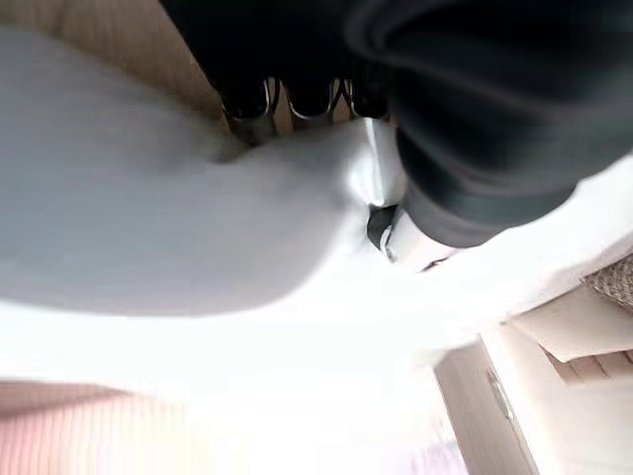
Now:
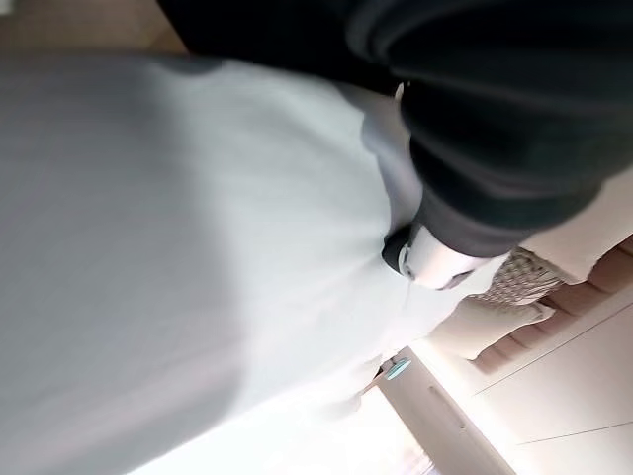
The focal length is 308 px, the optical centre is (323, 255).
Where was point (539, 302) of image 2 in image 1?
out of view
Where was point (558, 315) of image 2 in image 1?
out of view
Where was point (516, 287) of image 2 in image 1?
out of view
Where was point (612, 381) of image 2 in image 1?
out of view
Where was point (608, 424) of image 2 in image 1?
out of view
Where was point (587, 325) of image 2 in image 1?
out of view
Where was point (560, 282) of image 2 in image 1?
out of view
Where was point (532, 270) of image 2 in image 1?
out of view
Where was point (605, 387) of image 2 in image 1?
out of view
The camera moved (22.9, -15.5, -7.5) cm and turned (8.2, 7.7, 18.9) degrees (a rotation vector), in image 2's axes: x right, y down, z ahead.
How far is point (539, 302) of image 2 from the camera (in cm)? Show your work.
Same point in image 1: out of view, so can't triangulate
Estimated depth: about 113.6 cm
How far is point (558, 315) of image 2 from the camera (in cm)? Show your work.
Same point in image 1: out of view, so can't triangulate
Estimated depth: about 110.5 cm
